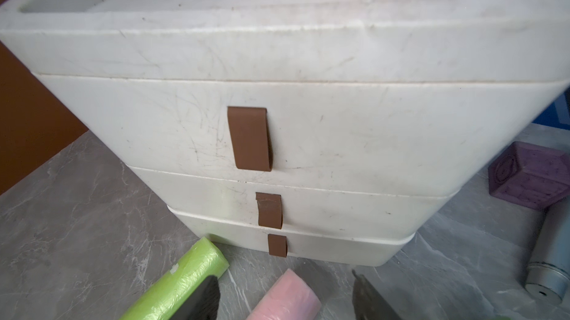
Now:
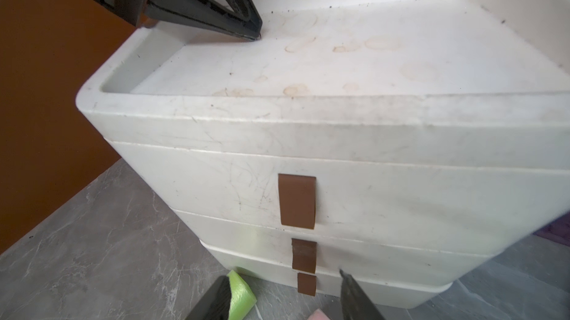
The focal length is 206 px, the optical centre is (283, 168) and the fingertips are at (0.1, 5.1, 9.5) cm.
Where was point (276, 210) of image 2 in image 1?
[232, 156]
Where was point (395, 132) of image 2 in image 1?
[337, 38]
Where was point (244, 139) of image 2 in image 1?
[182, 59]
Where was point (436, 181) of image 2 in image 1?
[385, 105]
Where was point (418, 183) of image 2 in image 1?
[368, 109]
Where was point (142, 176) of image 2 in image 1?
[86, 123]
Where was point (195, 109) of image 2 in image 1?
[124, 22]
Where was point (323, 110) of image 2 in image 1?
[264, 17]
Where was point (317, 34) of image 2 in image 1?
out of view
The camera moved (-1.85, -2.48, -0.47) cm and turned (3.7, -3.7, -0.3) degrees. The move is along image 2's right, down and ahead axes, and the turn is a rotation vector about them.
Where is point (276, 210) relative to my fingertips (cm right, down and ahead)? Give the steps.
In image 1: (232, 156)
Lens distortion: small, but non-square pixels can throw off triangulation
Depth by eye: about 14.0 cm
Right of the camera: about -0.5 cm
Down from the camera: about 2.7 cm
Offset = (right, down, depth) - fingertips = (-0.5, 2.7, 14.0) - (0.1, 5.1, 9.5) = (-0.6, -2.4, 4.5) cm
Between the fingers? no
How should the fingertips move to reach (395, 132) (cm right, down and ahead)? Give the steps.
In image 1: (337, 38)
Lens distortion: small
With the camera's turn undone = (337, 38) rotated by (-3.7, 3.7, 0.3) degrees = (350, 54)
Disparity in y = 54 - 132 = -78 px
Pixels from centre = 54 - 168 = -114 px
Depth = (focal length * move down - pixels from centre * move ahead) / disparity = (206 * (-2.48) - (-114) * (-0.47)) / (-78) = (-510.88 - 53.58) / (-78) = -564.46 / (-78) = 7.2 cm
Right of the camera = (x - centre x) * depth / focal length = (395 - 283) * 7.2 / 206 = 3.9 cm
Down from the camera = (y - centre y) * depth / focal length = (132 - 168) * 7.2 / 206 = -1.3 cm
Offset = (right, down, depth) - fingertips = (3.9, -1.3, 7.2) - (0.1, 5.1, 9.5) = (3.8, -6.4, -2.3) cm
Between the fingers? no
